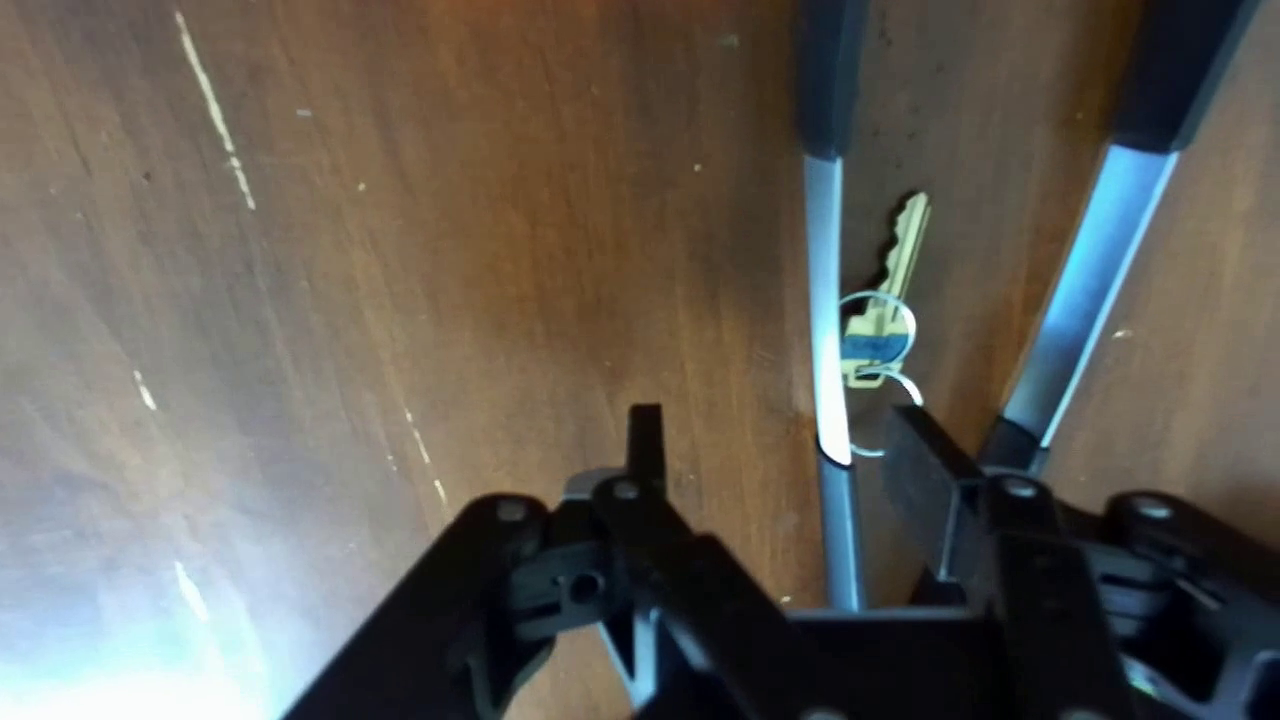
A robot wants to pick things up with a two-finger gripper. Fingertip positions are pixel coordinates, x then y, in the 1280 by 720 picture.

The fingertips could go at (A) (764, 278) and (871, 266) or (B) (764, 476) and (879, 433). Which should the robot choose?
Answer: B

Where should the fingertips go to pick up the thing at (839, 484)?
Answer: [[766, 436], [874, 412]]

